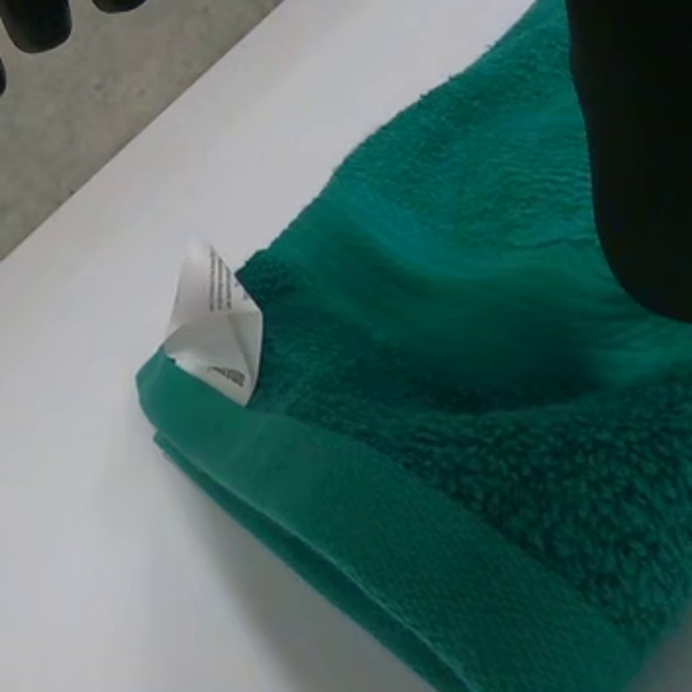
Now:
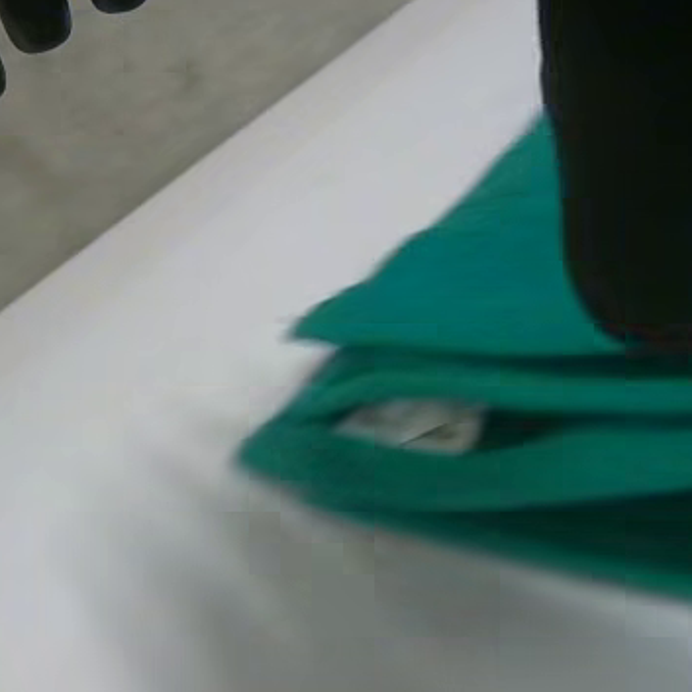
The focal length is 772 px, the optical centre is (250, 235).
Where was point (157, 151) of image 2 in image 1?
out of view
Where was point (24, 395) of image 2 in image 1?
[305, 81]
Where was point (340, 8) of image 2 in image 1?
out of view
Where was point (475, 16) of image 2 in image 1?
out of view
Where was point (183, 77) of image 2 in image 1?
out of view
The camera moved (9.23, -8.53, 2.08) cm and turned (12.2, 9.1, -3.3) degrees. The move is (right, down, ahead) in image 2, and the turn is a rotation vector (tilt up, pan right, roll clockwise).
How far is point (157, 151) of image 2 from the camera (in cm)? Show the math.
Same point in image 1: out of view, so can't triangulate
Depth ~ 70.2 cm
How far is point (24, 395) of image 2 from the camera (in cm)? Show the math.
Same point in image 1: (305, 81)
Lens distortion: small
With the camera's turn undone = (305, 81) rotated by (-12.2, -9.1, 3.3) degrees = (186, 247)
Parallax in x = 186 - 24 = 162 px
Pixels from centre = 186 - 250 = -64 px
Depth = (focal length * move right - pixels from centre * move ahead) / parallax = (772 * 9.23 - (-64) * 2.08) / 162 = (7125.56 - (-133.12)) / 162 = 7258.68 / 162 = 44.8 cm
